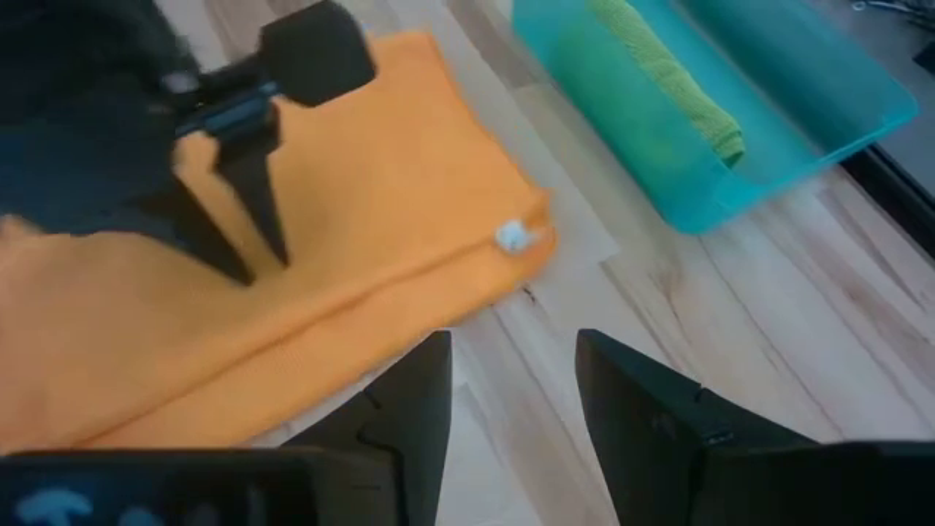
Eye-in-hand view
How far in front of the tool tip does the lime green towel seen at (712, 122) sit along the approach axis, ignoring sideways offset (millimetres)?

202 mm

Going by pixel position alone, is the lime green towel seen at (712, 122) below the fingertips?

No

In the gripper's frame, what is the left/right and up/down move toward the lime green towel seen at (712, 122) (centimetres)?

Right: 13.6 cm and up: 3.7 cm

